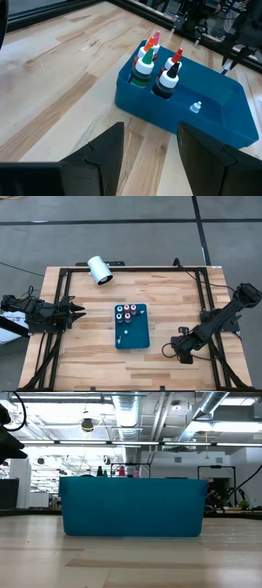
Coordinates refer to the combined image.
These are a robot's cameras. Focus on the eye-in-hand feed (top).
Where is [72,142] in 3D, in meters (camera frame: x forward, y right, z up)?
(0.255, -0.084, -0.065)

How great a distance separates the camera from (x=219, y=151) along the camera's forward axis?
0.216 feet

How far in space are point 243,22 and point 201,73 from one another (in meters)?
0.19

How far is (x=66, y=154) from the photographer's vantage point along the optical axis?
0.24 meters

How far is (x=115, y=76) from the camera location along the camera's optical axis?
0.39 m

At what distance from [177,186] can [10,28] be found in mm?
458

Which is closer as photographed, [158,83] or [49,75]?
[158,83]

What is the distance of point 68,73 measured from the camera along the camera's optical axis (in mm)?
356

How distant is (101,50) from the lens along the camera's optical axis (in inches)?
17.84

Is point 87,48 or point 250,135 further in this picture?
point 87,48

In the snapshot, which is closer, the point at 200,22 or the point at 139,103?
the point at 139,103

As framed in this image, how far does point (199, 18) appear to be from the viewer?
0.68 metres

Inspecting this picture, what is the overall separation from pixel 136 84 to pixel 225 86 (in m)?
0.25

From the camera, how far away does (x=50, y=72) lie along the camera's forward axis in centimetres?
34.2

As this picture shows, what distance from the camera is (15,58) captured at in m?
0.34

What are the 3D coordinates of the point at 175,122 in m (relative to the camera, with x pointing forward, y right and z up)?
(0.301, 0.076, -0.042)

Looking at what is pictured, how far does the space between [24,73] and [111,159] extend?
318 millimetres
